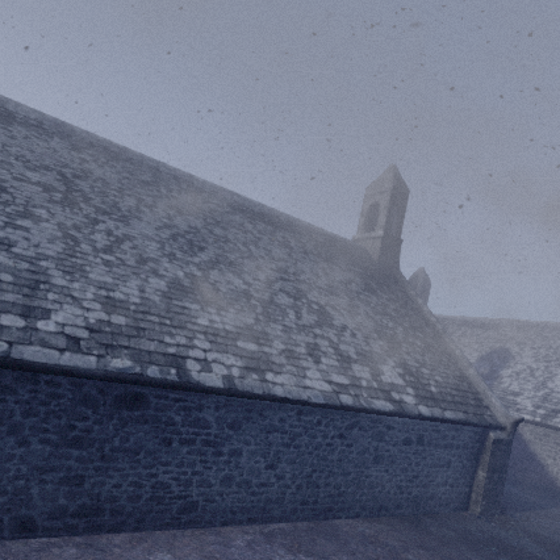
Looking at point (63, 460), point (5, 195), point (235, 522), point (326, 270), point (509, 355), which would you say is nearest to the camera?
point (63, 460)

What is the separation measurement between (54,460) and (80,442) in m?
0.48

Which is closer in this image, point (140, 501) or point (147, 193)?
point (140, 501)

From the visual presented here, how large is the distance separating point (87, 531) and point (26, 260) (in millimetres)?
5049

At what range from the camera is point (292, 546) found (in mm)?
7982

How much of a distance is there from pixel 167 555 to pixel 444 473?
29.6 ft

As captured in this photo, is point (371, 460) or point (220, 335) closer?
point (220, 335)

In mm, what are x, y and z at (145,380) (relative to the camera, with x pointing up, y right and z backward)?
(-1818, -2409, -7219)

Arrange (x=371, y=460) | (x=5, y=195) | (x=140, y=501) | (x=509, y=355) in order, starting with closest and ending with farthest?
(x=140, y=501) < (x=5, y=195) < (x=371, y=460) < (x=509, y=355)

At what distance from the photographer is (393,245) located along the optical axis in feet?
63.5

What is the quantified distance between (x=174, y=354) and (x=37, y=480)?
3.11 m

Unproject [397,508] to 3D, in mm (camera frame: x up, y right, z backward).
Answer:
(-6364, 3256, -11168)

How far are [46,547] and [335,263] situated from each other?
12.5 m

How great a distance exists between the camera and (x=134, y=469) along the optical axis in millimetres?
7221

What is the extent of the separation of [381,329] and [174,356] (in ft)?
26.8

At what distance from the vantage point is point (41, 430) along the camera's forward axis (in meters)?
6.42

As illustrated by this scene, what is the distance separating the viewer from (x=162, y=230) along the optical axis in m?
11.2

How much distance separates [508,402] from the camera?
74.9 ft

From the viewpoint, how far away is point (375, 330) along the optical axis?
13.8 m

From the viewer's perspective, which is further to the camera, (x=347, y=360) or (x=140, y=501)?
(x=347, y=360)

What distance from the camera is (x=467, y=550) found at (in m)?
9.78

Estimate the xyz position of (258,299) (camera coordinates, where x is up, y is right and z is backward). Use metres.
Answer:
(-0.57, -0.60, -11.26)

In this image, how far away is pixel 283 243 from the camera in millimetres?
14874
